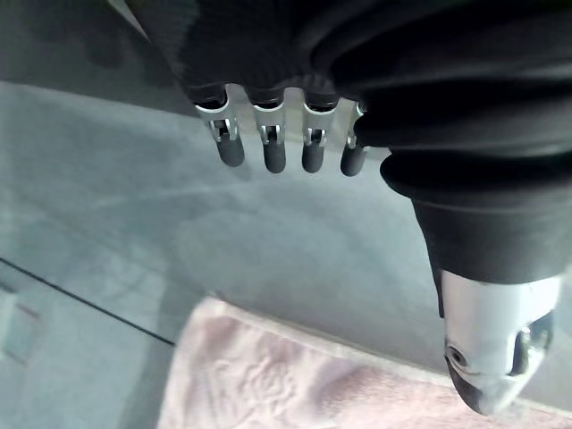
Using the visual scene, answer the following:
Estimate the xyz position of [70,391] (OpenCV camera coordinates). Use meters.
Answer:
(-0.216, 0.164, 0.259)

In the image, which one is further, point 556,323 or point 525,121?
point 556,323

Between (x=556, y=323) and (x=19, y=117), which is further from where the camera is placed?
(x=19, y=117)

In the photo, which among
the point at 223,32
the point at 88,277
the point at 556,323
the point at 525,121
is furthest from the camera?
the point at 88,277

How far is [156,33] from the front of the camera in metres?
0.06

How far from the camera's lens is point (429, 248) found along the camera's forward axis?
0.237 feet

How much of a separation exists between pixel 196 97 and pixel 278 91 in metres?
0.03

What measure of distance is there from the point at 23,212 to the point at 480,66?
41.7 cm

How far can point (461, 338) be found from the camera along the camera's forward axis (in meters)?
0.08

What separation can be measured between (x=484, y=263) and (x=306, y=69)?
0.203 feet

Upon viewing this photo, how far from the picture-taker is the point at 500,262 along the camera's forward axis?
0.196ft

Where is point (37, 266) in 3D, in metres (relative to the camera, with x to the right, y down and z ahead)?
(-0.271, 0.047, 0.285)

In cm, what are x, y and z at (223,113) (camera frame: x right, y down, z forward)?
(-3.0, -4.8, 11.8)

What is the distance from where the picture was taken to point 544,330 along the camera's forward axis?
0.07m

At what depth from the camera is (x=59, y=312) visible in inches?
10.73

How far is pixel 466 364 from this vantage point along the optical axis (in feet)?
0.28

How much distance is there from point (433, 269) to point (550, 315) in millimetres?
29

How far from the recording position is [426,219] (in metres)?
0.06

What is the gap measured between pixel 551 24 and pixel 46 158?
406 mm

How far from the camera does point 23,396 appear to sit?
0.892ft

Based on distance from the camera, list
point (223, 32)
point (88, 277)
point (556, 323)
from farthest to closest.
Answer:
point (88, 277) > point (556, 323) > point (223, 32)

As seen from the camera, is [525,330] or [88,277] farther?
[88,277]

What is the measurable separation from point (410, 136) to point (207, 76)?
59 mm
